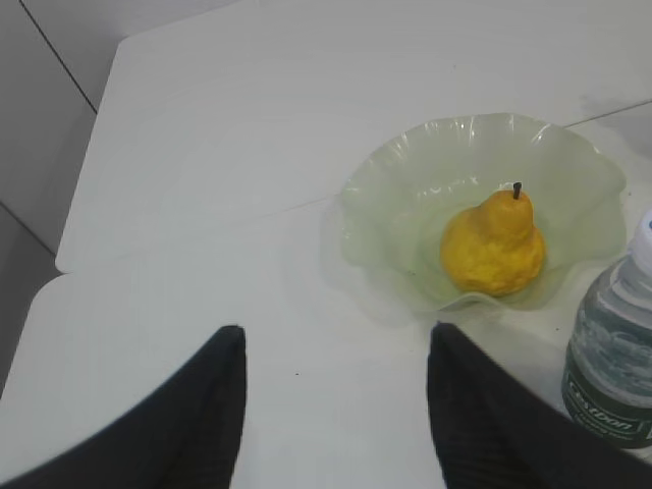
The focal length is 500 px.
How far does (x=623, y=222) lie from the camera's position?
13.99 inches

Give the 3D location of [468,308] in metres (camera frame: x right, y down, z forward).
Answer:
(0.109, 0.062, 0.389)

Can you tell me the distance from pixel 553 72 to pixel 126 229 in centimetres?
51.0

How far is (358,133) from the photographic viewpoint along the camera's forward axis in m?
0.580

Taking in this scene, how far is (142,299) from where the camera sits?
1.580 feet

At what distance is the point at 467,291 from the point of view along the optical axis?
37.4 centimetres

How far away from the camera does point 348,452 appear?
33.8cm

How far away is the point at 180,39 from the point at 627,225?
0.762 m

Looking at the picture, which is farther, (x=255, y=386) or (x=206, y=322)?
(x=206, y=322)

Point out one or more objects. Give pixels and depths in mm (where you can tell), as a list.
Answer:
- pale green ruffled glass plate (387, 204)
- yellow-orange pear (494, 248): 350 mm
- clear green-labelled water bottle (613, 357)

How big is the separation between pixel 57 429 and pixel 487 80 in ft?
1.827

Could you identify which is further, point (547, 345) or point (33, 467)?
point (33, 467)

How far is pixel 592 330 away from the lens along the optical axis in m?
0.243

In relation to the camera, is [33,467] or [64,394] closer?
[33,467]

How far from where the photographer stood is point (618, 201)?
36.8cm

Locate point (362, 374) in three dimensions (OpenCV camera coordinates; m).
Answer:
(0.026, 0.109, 0.374)

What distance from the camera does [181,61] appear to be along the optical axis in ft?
2.690

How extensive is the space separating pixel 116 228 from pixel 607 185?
0.485 m
